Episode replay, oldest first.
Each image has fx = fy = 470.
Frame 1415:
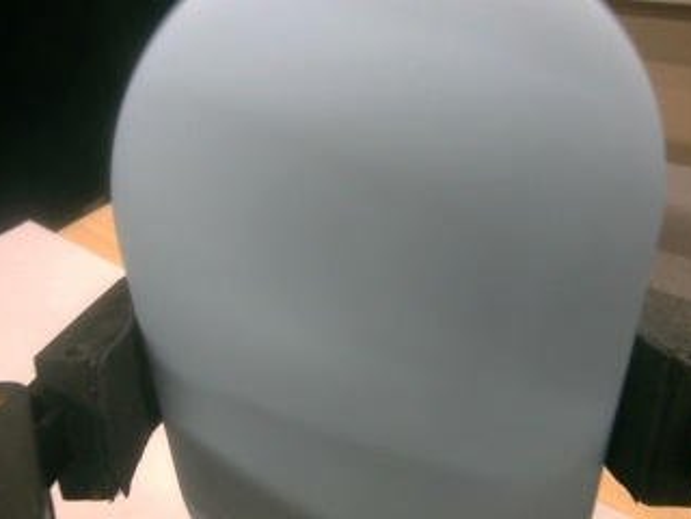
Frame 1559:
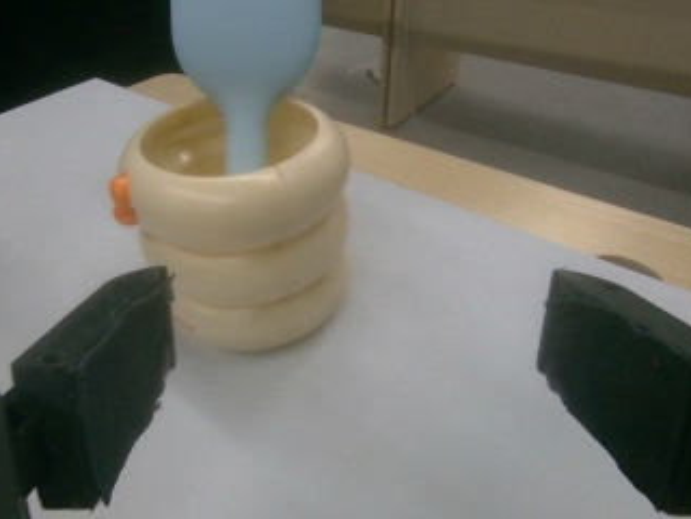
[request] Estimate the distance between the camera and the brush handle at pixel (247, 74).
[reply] 21 cm.
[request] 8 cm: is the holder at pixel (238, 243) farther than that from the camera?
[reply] Yes.
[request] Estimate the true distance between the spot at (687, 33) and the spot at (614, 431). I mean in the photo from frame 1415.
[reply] 138 cm.
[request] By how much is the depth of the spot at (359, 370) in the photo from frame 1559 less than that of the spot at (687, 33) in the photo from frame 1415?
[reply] 89 cm.
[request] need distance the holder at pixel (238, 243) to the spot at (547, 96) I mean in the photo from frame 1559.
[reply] 223 cm.
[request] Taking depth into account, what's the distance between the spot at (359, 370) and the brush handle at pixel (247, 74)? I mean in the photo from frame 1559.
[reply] 15 cm.
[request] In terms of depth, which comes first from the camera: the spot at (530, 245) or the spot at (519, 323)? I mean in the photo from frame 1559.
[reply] The spot at (519, 323).
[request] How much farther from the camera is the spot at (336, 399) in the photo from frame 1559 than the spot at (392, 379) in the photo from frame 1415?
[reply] 15 cm.
